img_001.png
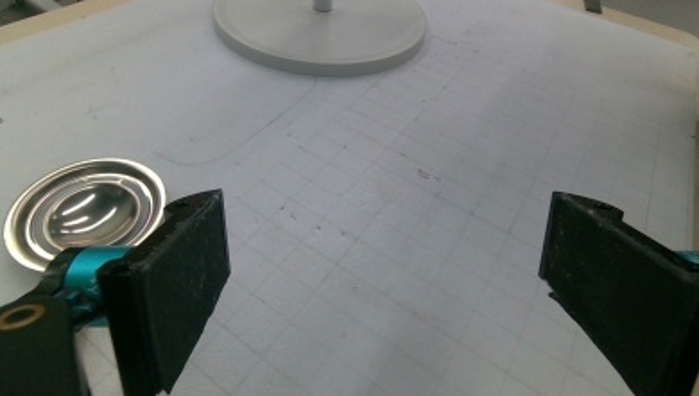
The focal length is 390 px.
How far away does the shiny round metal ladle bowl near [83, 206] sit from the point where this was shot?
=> 0.200 meters
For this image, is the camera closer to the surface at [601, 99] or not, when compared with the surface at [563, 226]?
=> No
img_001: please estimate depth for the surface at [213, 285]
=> 0.089 meters
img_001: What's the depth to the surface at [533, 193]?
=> 0.257 meters
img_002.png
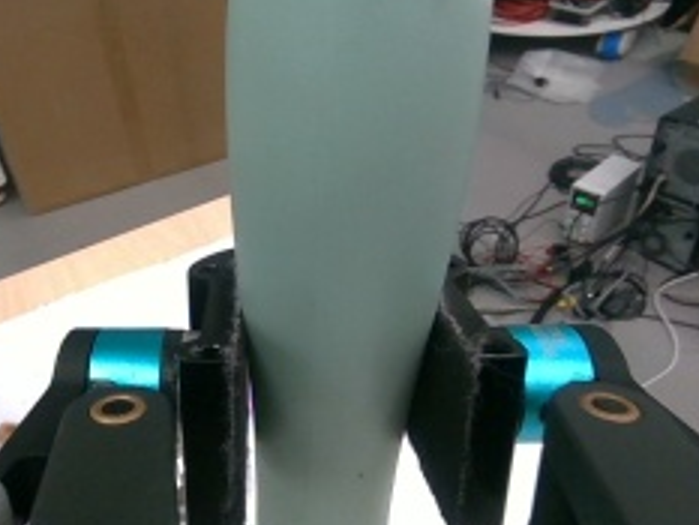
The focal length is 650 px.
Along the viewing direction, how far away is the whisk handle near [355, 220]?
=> 0.073 meters
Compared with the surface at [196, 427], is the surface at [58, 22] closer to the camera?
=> No
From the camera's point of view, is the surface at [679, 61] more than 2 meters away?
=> Yes
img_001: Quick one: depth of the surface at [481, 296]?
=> 0.203 meters
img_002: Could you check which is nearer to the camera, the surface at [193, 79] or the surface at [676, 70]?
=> The surface at [193, 79]
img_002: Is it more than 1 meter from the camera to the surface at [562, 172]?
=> Yes
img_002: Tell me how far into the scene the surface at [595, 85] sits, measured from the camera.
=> 2.537 meters
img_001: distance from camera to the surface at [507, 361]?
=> 0.183 meters
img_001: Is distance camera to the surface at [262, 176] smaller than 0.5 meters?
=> Yes
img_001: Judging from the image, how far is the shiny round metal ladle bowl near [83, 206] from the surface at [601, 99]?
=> 0.401 meters
